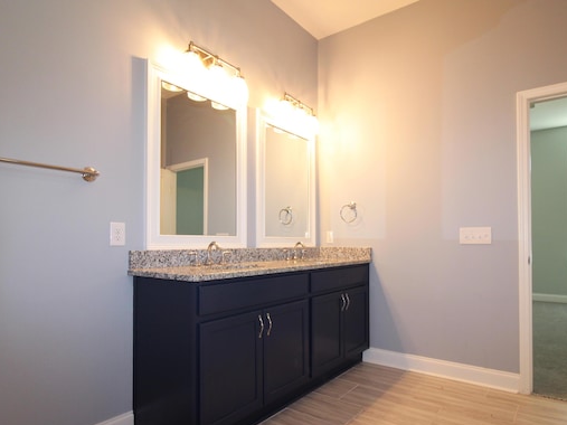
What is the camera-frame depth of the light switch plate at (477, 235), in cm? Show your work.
Edge pixels: (458, 235), (491, 235)
Real span across the line of sight: about 23.6 cm
Span in pixels = 491 - 458 = 33 px
Focal length: about 350 px
Depth = focal length * real span / span in pixels = 350 * 23.6 / 33 = 250.3 cm
